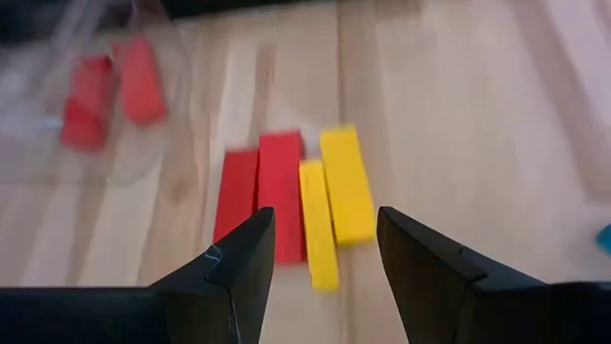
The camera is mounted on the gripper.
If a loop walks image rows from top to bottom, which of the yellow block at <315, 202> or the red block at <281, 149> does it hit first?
the red block
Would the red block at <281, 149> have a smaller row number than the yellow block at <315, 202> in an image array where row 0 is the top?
yes
